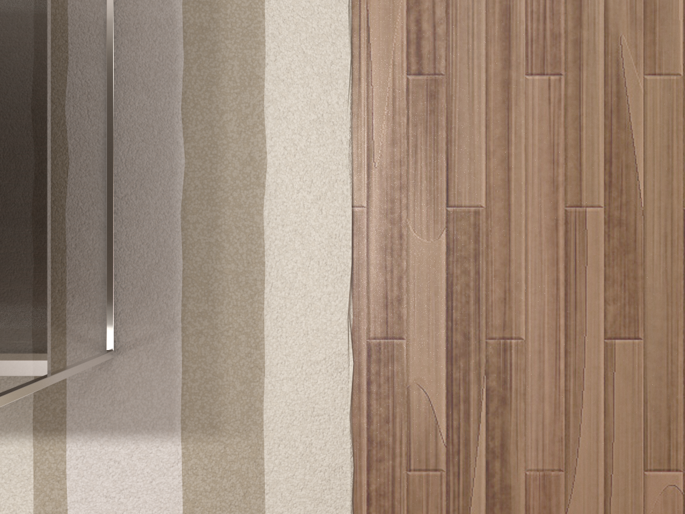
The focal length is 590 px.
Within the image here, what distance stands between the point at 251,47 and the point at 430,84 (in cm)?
39

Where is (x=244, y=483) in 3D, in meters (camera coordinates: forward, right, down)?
(1.28, -0.21, 0.49)

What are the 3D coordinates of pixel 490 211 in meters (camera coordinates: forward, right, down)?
(1.29, 0.32, -0.10)

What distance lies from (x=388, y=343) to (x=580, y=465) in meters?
0.49

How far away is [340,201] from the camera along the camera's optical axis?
4.19ft

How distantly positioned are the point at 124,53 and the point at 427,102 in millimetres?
662

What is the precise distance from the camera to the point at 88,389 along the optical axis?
1.28 m

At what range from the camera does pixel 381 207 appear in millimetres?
1287

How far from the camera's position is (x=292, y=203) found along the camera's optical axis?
1280mm

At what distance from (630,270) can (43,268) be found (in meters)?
1.17

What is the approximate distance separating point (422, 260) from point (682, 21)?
766mm

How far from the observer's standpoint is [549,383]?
1288 millimetres

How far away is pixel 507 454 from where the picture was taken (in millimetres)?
1287

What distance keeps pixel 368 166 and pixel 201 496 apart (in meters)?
0.80

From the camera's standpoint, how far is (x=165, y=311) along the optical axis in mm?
1278

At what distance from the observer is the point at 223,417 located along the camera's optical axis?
128 centimetres

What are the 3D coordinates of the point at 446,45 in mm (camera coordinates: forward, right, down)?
(1287, 226, -459)

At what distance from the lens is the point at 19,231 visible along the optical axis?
3.33 feet
